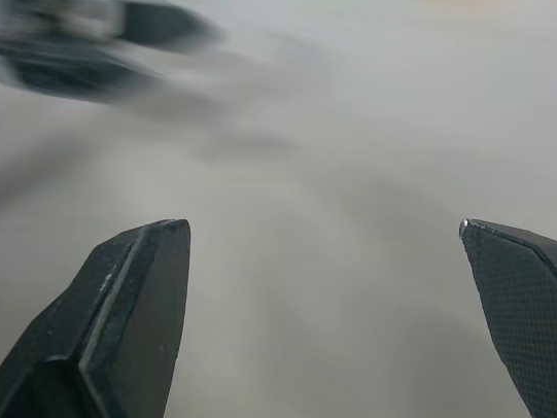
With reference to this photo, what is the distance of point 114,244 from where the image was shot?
0.249 feet

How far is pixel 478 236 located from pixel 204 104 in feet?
0.693

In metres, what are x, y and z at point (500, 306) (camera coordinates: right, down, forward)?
(0.047, 0.021, 0.085)

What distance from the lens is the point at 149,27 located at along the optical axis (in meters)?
0.251

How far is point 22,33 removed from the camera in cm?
20.8

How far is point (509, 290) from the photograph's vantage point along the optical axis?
8.1 centimetres

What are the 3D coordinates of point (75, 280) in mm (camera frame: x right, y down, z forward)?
(-33, 12, 67)

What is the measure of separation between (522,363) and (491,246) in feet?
0.079

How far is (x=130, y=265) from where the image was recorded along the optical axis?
6.9cm

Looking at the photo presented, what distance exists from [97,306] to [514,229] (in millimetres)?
83

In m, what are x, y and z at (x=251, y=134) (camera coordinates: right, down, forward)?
(-0.015, -0.042, 0.225)

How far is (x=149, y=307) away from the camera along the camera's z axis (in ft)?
0.226

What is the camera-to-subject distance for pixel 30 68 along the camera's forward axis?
20.1cm

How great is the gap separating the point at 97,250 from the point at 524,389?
0.085m

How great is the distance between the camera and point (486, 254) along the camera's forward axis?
9.0cm

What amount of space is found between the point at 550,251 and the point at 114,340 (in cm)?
7.4

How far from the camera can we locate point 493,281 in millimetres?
87
